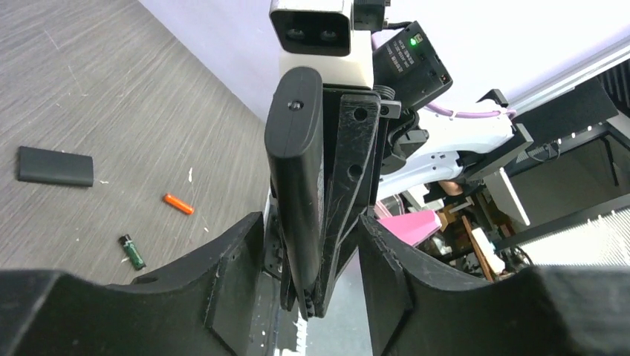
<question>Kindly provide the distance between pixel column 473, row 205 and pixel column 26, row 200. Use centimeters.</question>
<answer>Roughly 491 cm.</answer>
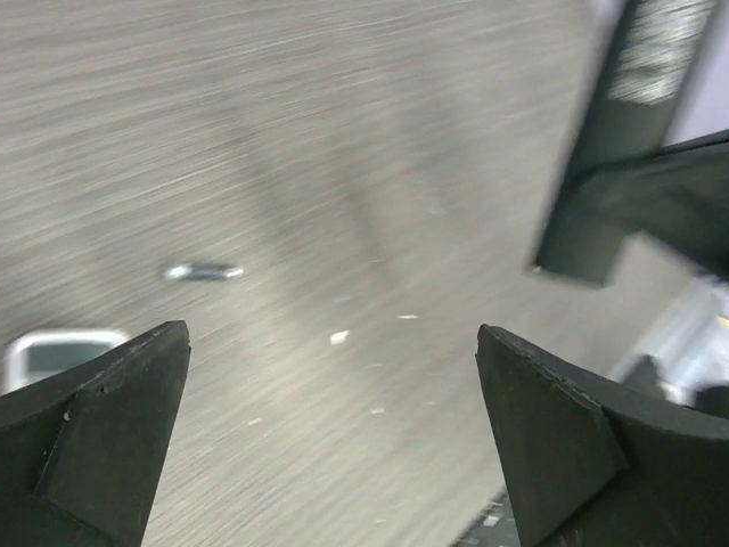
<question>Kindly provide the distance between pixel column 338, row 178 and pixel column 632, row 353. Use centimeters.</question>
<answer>Roughly 40 cm.</answer>
